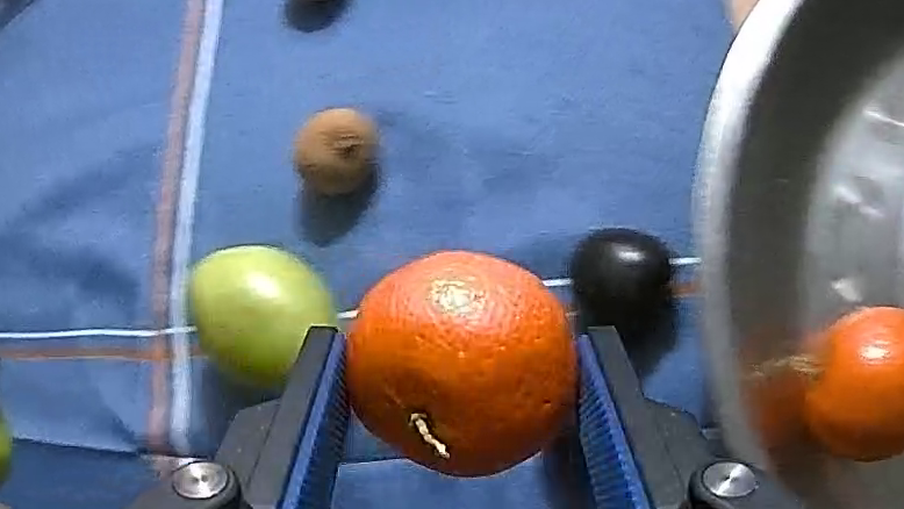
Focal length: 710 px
the orange at column 460, row 343 how wide
Answer:
0.037 m
Could you estimate how far the orange at column 460, row 343 is from the camera?
Answer:
0.102 m
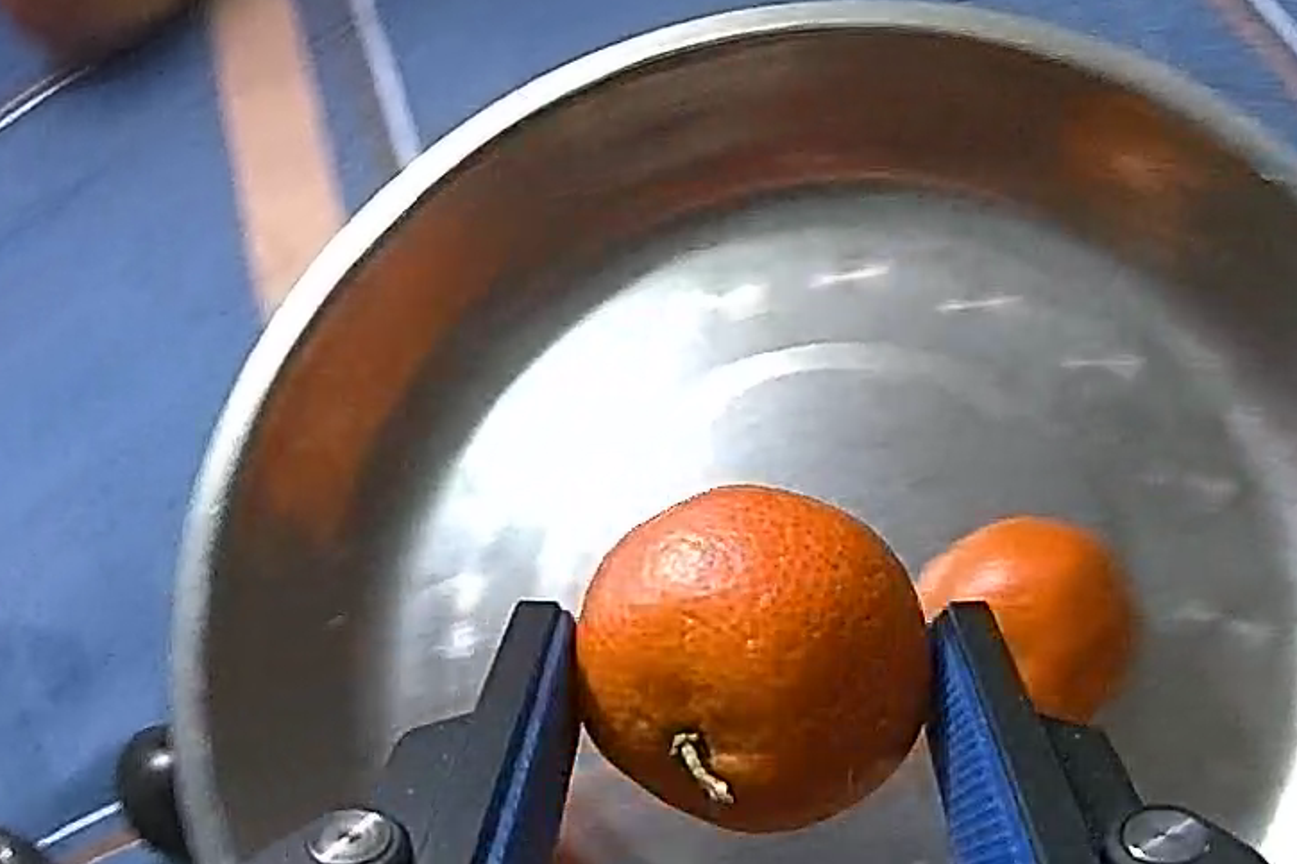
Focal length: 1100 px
Could you estimate how far the orange at column 750, row 635 is from the camera?
Answer:
0.102 m
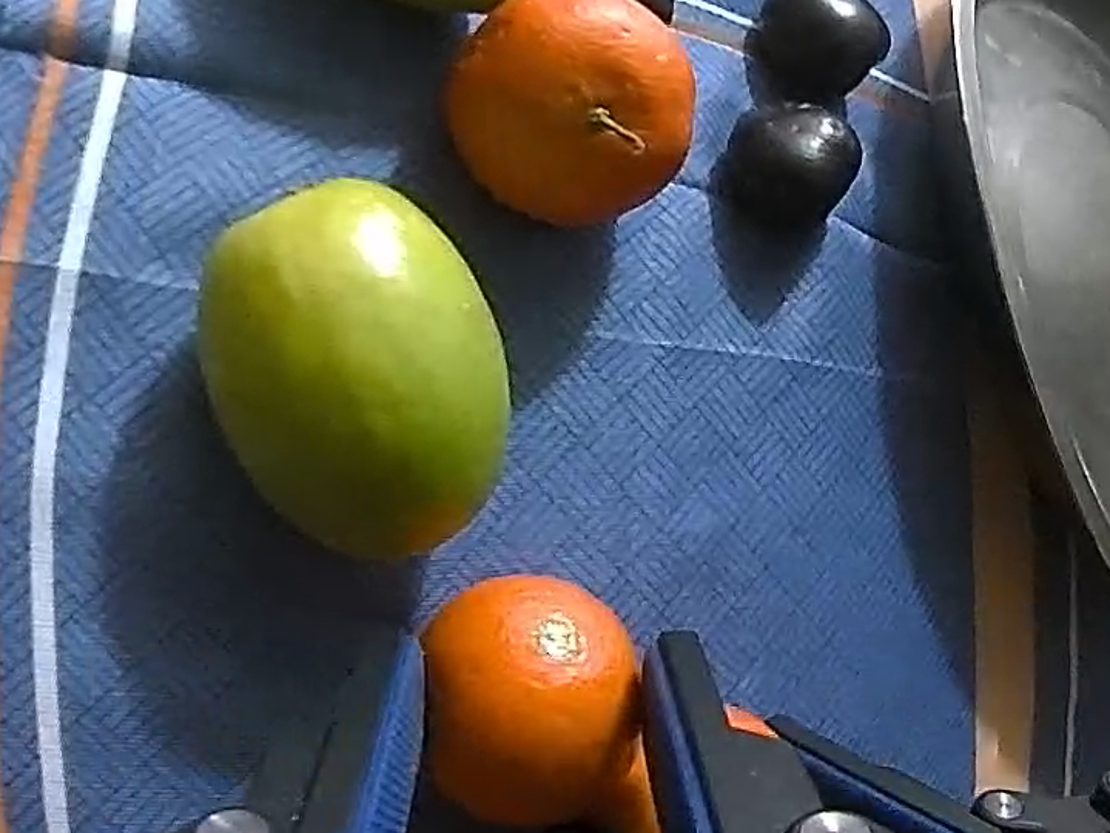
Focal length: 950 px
Could you estimate how far the steel bowl is from the camera?
Answer:
0.264 m
